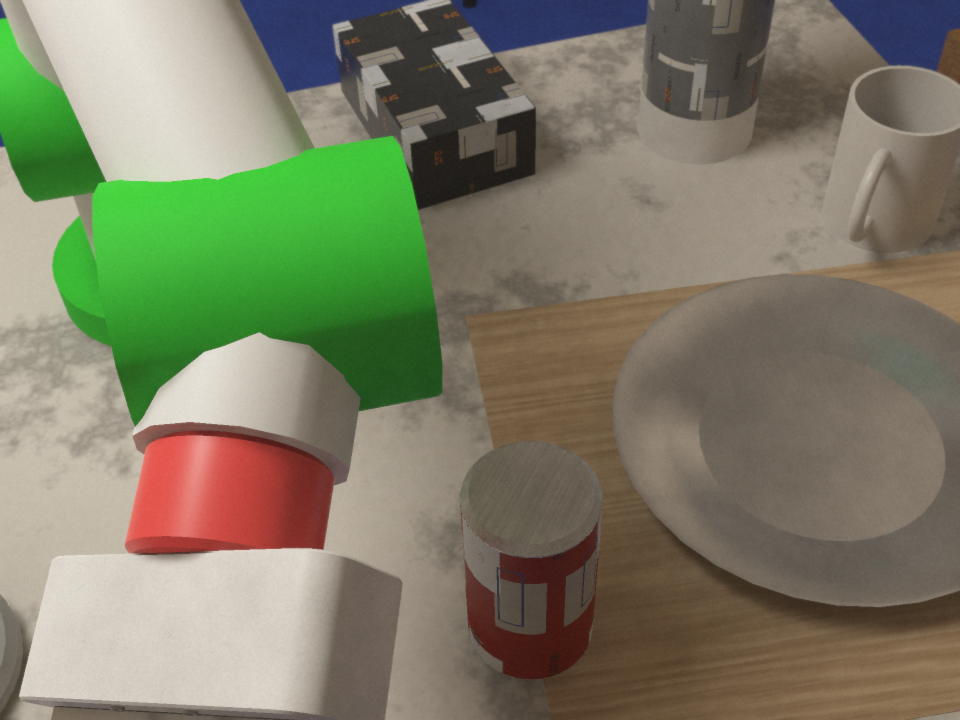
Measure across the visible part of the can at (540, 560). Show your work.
True size ≈ 6.2 cm
Edge pixels: (464, 560), (597, 560)
Size in pixels = 597 - 464 = 133 px
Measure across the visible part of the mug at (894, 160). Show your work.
True size ≈ 12.6 cm
Edge pixels: (873, 251), (917, 67)
Size in pixels = sqrt((917 - 873)^2 + (251 - 67)^2) = 189 px
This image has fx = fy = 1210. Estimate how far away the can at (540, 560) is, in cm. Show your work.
Distance = focal length * true size / size in pixels = 1210 * 6.2 / 133 = 56.4 cm
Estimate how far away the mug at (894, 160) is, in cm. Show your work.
Distance = focal length * true size / size in pixels = 1210 * 12.6 / 189 = 80.7 cm
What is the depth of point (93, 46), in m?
0.470
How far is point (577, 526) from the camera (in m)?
0.542
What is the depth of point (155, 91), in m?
0.461
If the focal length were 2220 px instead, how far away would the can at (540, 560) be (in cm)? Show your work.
Distance = focal length * true size / size in pixels = 2220 * 6.2 / 133 = 103.5 cm
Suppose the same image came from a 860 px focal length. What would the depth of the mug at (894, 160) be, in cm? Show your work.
Distance = focal length * true size / size in pixels = 860 * 12.6 / 189 = 57.3 cm
